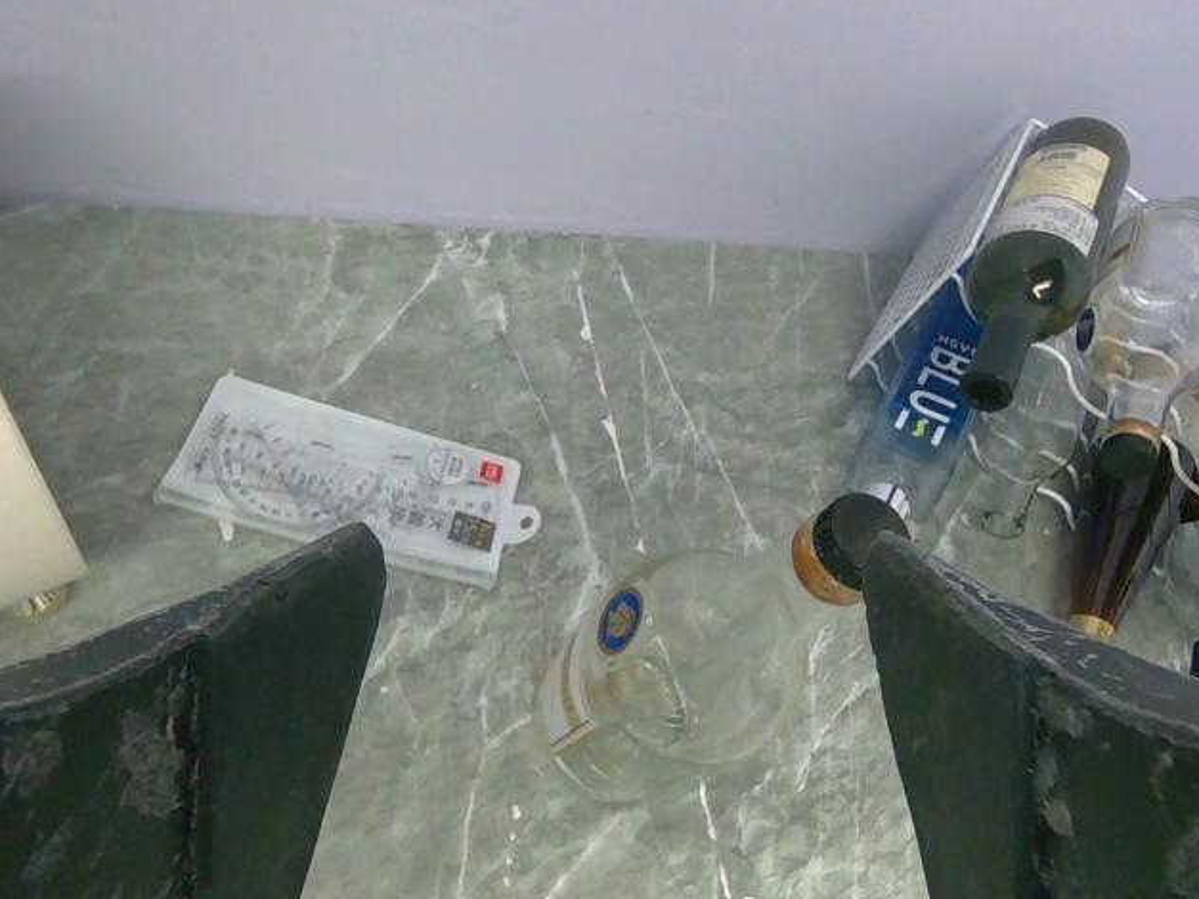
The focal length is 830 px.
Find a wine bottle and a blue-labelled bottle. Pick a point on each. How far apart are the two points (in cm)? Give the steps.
Wine bottle: at (1029, 282), depth ≈ 49.9 cm
Blue-labelled bottle: at (911, 444), depth ≈ 51.9 cm
Offset across the image ≈ 11.9 cm
Depth offset = 51.9 − 49.9 = 2.0 cm
Total distance = √(offset across the image² + depth offset²) = √(11.9² + 2.0²) = 12.1 cm
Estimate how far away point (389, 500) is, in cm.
45.5
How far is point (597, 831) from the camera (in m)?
0.413
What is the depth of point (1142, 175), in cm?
72.3
